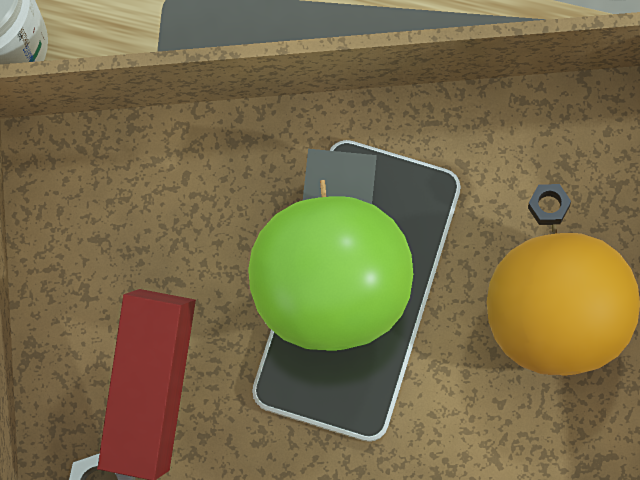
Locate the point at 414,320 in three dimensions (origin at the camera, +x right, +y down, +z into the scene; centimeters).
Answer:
(5.1, 4.3, 108.7)

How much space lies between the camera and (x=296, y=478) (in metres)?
1.077

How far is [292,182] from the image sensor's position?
111.3cm

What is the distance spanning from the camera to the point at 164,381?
1024mm

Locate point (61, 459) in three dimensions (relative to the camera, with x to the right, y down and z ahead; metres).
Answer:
(-0.138, 0.117, 1.080)

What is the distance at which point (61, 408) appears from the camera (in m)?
1.086

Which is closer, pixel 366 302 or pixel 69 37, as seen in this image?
pixel 366 302

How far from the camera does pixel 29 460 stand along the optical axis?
1.080 meters

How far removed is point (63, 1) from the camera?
114.1 centimetres

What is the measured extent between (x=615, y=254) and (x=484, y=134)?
0.118 metres

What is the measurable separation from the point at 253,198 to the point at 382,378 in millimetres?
123

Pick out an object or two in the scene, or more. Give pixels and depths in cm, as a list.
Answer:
- nut (553, 193): 106.3 cm

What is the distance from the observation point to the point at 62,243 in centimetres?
110.7

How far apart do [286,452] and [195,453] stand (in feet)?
0.159

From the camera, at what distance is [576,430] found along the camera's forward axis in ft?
3.550

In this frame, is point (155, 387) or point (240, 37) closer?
point (155, 387)

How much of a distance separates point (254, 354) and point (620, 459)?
0.668ft
